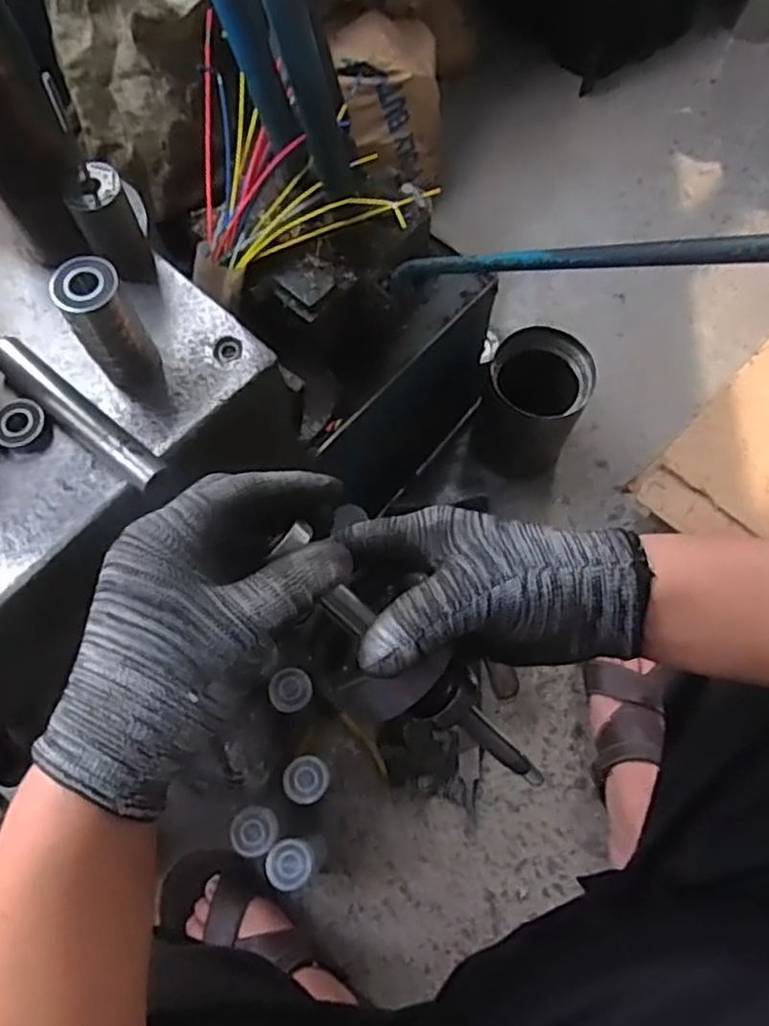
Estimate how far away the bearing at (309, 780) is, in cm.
70.1
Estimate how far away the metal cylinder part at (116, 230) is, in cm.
48.0
